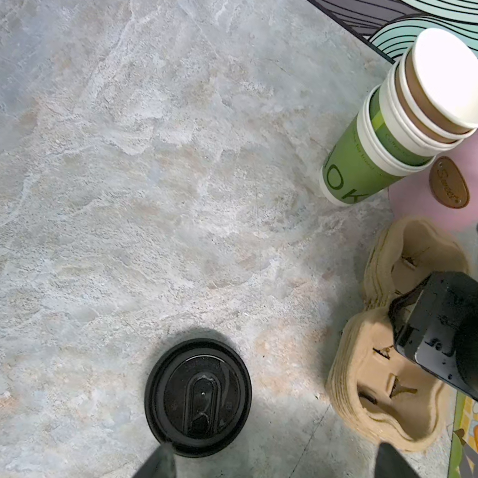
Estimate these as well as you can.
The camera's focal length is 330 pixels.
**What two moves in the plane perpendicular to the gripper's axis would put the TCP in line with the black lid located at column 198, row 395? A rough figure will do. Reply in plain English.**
Go 60 mm left and 121 mm down.

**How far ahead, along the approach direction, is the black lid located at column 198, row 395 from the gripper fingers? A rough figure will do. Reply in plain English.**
138 mm ahead.

